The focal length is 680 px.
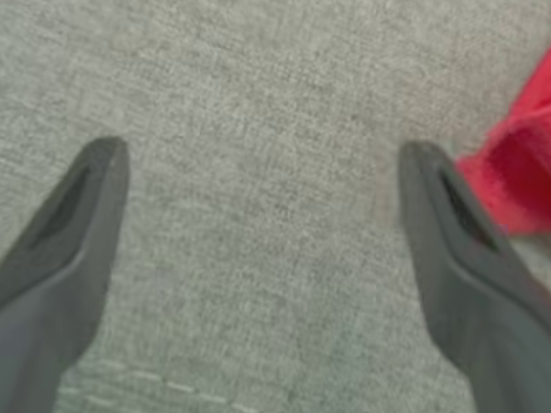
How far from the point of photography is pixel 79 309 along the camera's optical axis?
0.08 m

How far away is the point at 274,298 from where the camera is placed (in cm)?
13.0

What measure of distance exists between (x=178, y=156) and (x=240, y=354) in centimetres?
3.9

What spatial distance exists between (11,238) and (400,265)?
0.07 meters

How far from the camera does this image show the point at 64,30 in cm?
12.9

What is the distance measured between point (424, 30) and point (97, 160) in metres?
0.09

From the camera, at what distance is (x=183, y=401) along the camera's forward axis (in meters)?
0.12

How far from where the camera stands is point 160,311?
4.90 inches

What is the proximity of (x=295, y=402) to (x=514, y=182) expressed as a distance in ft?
0.20

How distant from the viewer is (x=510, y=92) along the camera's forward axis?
15.2 centimetres

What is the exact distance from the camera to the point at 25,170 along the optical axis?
0.402ft

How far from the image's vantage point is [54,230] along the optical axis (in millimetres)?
86

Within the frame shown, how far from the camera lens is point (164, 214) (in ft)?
0.42

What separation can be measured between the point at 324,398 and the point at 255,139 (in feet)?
0.17

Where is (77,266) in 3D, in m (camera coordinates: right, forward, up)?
(-0.024, 0.082, -0.007)

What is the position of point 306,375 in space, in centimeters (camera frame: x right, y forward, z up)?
(0.6, 12.9, -3.1)

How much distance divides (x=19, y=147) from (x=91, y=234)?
1.80 inches

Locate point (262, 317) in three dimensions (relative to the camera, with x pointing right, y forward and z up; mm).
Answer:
(-3, 129, -20)
